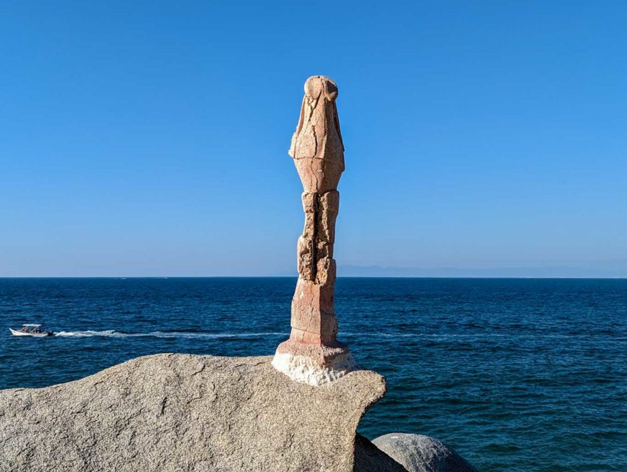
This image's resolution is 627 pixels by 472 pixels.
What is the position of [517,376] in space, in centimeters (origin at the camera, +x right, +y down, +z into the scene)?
(1177, 808, 3470)

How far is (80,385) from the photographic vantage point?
40.1 ft

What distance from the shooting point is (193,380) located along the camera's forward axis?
11744 millimetres

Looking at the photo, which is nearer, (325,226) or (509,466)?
(325,226)

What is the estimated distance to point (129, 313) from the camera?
7438cm

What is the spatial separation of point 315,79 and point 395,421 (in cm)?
1778

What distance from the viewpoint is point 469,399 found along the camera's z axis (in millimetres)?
29216

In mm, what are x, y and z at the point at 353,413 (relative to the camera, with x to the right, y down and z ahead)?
(682, 3052, 10325)

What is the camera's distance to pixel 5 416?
36.5ft

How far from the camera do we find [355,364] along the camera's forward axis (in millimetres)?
11967

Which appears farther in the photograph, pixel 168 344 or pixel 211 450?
pixel 168 344

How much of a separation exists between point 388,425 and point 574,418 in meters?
8.56

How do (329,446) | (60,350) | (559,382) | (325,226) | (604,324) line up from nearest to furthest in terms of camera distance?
(329,446), (325,226), (559,382), (60,350), (604,324)

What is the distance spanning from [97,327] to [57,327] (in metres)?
3.76

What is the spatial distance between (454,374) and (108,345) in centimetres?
2554

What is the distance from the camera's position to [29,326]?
51.6m

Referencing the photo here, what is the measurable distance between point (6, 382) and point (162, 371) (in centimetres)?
2412

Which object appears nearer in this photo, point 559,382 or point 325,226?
point 325,226

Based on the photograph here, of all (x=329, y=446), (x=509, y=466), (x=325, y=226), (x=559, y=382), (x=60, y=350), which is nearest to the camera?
(x=329, y=446)

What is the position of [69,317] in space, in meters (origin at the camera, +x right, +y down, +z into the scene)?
(-28.66, 9.53, 69.88)

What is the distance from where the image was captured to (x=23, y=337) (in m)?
48.1

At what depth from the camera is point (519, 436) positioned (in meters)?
24.0

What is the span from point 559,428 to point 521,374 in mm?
10107
